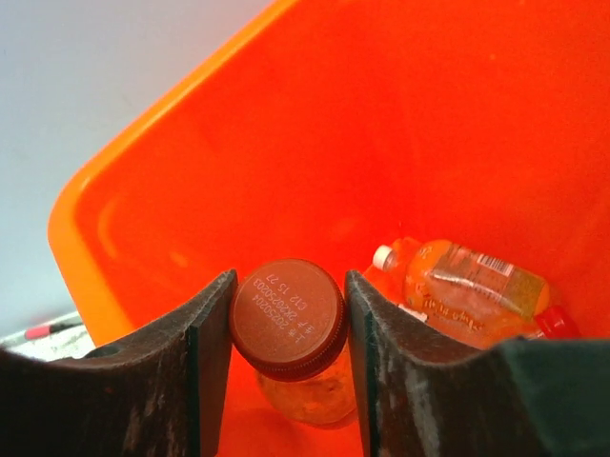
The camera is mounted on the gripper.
Q: Which lies at the greater depth: the surface at (x=50, y=166) or the brown-capped bottle at (x=288, y=317)?
A: surface at (x=50, y=166)
Q: Say the depth of the bin at (x=429, y=125). [cm]
A: 33.3
Q: whether the surface at (x=111, y=101) is farther from the viewer than the surface at (x=140, y=170)
A: Yes.
